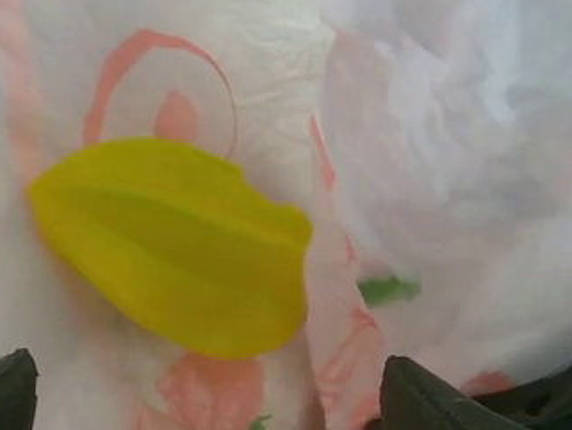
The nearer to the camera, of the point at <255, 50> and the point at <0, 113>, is the point at <0, 113>.
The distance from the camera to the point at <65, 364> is 222 mm.
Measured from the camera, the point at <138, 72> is 250 mm away.
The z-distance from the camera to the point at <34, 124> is 227 mm.
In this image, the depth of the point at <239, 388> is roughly 254 mm.
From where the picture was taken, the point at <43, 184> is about 221 mm away.
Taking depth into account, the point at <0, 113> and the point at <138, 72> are 51 mm apart.
